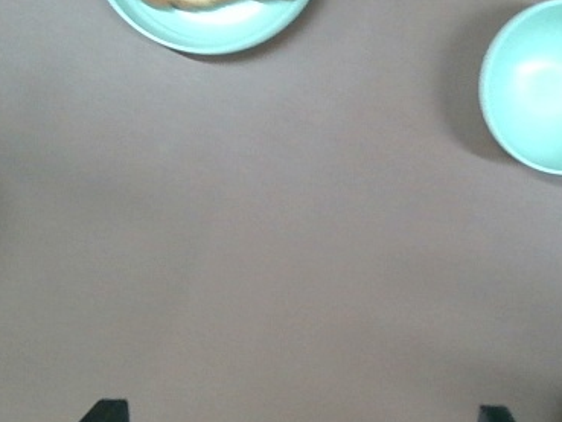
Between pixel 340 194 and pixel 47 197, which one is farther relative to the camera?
pixel 47 197

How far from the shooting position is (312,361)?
1.763 ft

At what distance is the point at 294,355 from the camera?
539 millimetres

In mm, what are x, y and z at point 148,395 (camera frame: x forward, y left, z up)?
(563, 122, -172)

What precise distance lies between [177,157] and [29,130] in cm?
13.8

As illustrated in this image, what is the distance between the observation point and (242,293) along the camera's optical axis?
1.774 ft

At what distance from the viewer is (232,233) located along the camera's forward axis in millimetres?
537

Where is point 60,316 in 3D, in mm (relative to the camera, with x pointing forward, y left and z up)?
(569, 203, -98)

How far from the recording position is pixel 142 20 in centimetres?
51.5

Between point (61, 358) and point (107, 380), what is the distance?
4.7 cm

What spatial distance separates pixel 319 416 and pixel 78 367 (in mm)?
229

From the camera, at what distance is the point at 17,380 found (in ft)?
1.904

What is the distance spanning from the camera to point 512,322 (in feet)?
1.667

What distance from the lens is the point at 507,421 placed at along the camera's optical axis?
134mm

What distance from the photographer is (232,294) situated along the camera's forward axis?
21.35 inches

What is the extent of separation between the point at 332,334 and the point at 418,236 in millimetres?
117

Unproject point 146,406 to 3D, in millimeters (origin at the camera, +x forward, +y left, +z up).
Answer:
(564, 124, -182)

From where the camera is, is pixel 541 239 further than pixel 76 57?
No

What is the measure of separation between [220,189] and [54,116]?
0.164 metres

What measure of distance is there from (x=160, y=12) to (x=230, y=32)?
0.210 feet

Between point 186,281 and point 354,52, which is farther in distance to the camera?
point 186,281
